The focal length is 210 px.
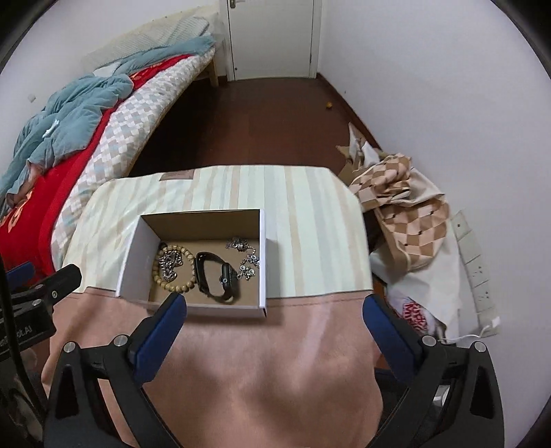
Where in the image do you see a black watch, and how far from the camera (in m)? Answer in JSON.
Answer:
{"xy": [215, 276], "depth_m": 0.282}

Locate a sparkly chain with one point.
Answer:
(246, 258)

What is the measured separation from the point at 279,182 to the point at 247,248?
5.48 inches

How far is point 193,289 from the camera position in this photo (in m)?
0.272

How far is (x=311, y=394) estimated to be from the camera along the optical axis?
20.4 cm

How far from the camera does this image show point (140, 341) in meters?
0.064

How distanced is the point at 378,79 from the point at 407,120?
1.183ft

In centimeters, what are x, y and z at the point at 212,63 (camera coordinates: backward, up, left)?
(-147.6, 163.0, 58.9)

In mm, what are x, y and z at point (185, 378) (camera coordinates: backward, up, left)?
(-211, -187, 115)

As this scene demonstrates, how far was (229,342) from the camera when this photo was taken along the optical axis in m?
0.240

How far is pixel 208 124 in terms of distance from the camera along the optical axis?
1.279 meters

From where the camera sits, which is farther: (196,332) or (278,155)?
(278,155)

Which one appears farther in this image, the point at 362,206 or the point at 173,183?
the point at 362,206

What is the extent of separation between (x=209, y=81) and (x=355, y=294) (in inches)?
92.08

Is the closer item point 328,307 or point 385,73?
point 328,307

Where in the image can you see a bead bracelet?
(174, 277)

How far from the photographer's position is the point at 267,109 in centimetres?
138.4

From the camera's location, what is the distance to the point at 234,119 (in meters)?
1.306

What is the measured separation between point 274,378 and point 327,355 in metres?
0.071

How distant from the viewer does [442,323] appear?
0.438 meters
